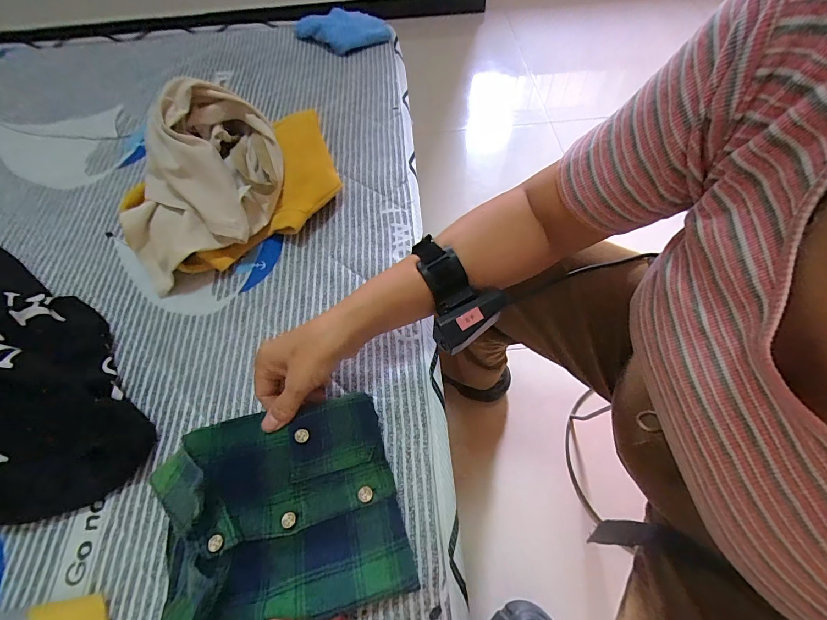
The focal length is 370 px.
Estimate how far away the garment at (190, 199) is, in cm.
42.5
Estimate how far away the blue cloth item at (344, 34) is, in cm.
70.5
